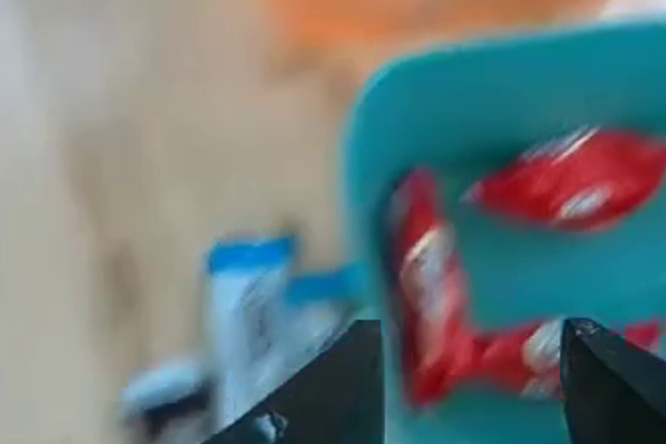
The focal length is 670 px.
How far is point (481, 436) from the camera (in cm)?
24.5
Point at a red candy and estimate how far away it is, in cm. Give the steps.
Pixel: (577, 184)
Edges: (566, 228), (576, 131)
Size in pixels = sqrt((576 - 566)^2 + (228 - 131)^2) = 98 px
Actual size: about 3.9 cm
Depth = focal length * actual size / size in pixels = 670 * 3.9 / 98 = 26.7 cm
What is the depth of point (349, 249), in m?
0.27
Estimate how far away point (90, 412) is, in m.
0.24
